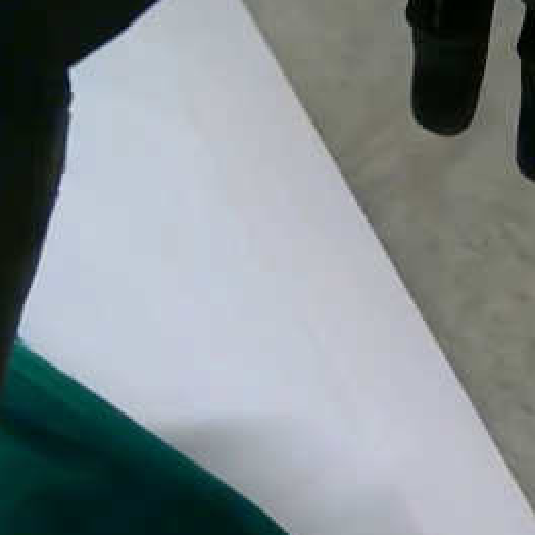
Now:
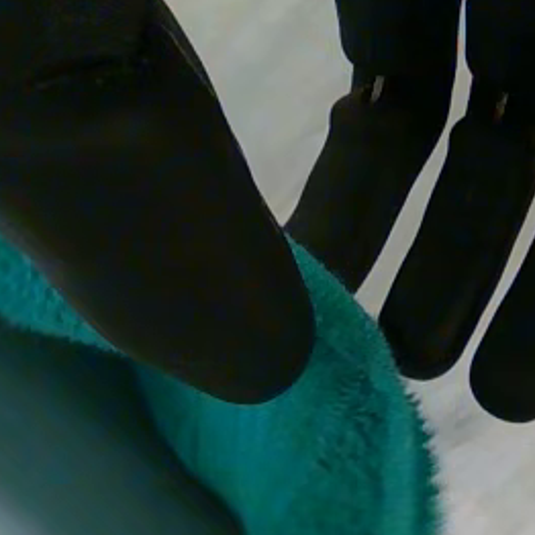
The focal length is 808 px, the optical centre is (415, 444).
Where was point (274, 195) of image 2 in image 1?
hidden
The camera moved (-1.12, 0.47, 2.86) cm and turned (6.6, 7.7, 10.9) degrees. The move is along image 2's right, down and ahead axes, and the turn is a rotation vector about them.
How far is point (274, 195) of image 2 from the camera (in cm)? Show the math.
Match in image 1: hidden, so can't triangulate
Depth by eye ~ 56.8 cm
